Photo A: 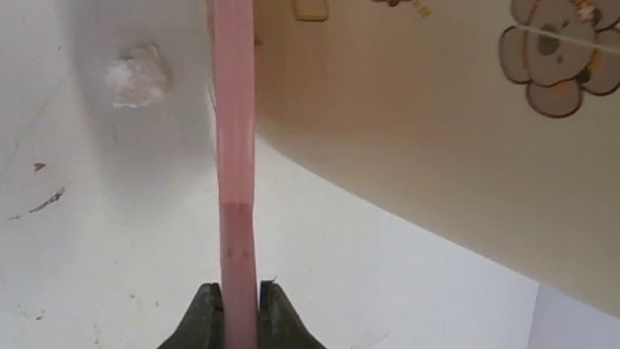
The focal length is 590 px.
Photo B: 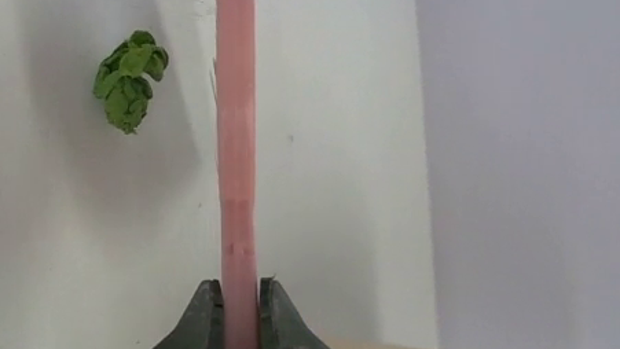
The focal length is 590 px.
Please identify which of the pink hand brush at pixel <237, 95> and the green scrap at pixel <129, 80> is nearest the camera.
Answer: pink hand brush
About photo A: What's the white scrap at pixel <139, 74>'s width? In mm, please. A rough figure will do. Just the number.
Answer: 29
